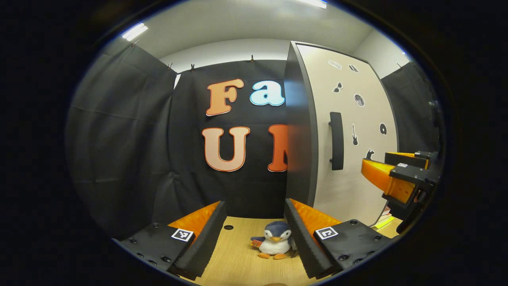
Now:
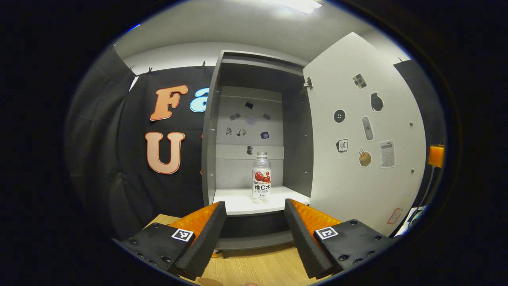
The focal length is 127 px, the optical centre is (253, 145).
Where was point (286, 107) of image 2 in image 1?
hidden
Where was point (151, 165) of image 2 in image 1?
[210, 163]
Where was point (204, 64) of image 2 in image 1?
[252, 58]
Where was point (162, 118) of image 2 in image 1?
[221, 112]
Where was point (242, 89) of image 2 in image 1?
hidden
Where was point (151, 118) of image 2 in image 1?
[207, 113]
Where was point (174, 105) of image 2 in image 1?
[232, 99]
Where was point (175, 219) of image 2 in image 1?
[232, 218]
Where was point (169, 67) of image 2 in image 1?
[214, 63]
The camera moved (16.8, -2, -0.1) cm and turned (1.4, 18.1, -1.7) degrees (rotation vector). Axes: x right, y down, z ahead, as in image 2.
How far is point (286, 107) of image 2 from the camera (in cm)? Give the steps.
In image 1: hidden, so can't triangulate
Depth by eye ≈ 64.2 cm
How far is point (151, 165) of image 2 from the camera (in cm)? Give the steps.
In image 1: (210, 163)
Lens distortion: too large to triangulate
Depth by eye ≈ 60.6 cm
